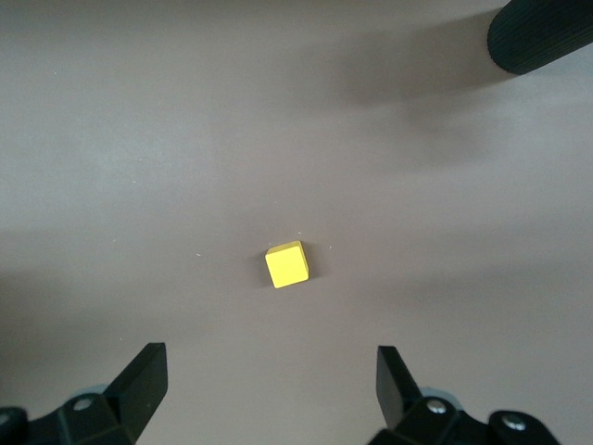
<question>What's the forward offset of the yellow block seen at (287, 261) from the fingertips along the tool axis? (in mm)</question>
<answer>~323 millimeters.</answer>
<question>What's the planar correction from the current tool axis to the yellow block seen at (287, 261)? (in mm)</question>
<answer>Left by 1 millimeter, down by 29 millimeters.</answer>
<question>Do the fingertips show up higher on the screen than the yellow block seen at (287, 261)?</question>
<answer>No.</answer>
